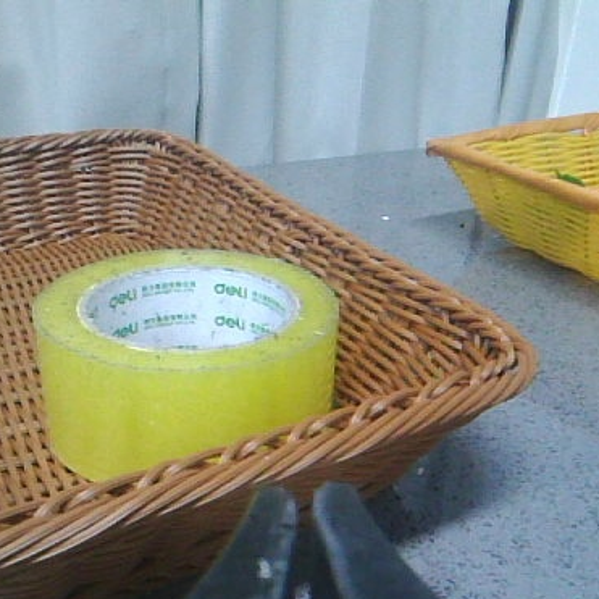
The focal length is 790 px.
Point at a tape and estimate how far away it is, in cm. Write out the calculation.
Pixel: (176, 354)
Opposite edges: (43, 386), (336, 306)
Apparent span = sqrt((336 - 43)^2 + (386 - 306)^2) = 304 px
Physical span ≈ 10.8 cm
Distance = focal length * physical span / apparent span = 790 * 10.8 / 304 = 28.1 cm
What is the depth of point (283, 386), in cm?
26.8
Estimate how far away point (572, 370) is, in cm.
40.0
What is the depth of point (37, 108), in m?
0.607
